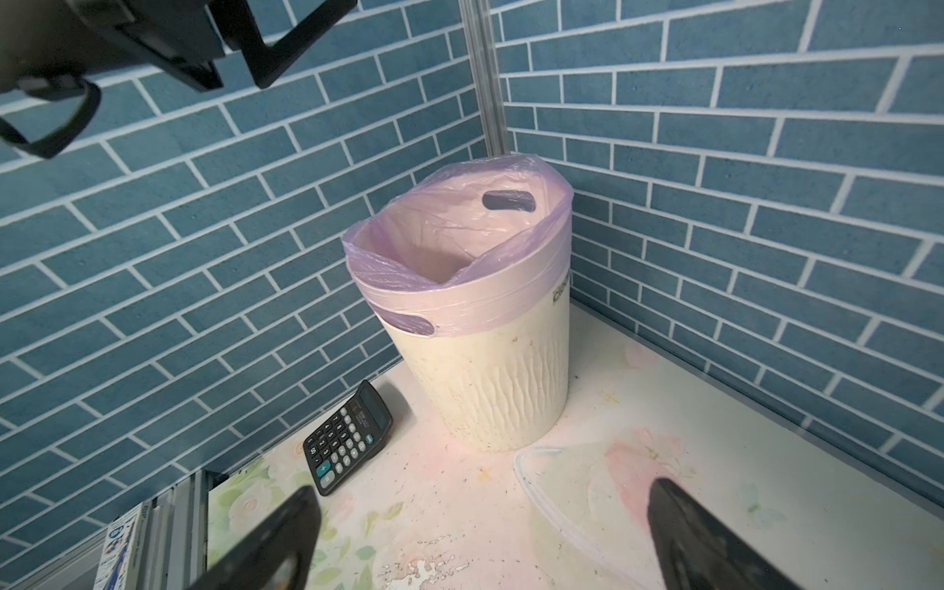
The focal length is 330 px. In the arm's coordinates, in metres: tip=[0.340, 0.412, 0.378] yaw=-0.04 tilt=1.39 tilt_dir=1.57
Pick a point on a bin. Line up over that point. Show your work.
Bin: at (485, 367)
Spot straight below the gripper: below the image
Offset right in the image ~ -0.024 m
Offset up in the image ~ 0.205 m
Image right, in the arm's axes = (cos(yaw), sin(yaw)) = (cos(-0.04), sin(-0.04)) = (0.999, -0.040)
Image up, in the arm's axes = (-sin(yaw), cos(yaw)) = (0.040, 0.999)
Move = offset right * image right + offset up * image up = -0.024 * (0.999, -0.040) + 0.205 * (0.040, 0.999) = (-0.016, 0.206) m
Goal = tip + move = (0.340, 0.412) + (-0.016, 0.206) = (0.324, 0.618) m
Distance to move = sqrt((-0.016)**2 + 0.206**2) = 0.207 m
Lined up before moving (within 0.02 m)? 0.207 >= 0.02, so no
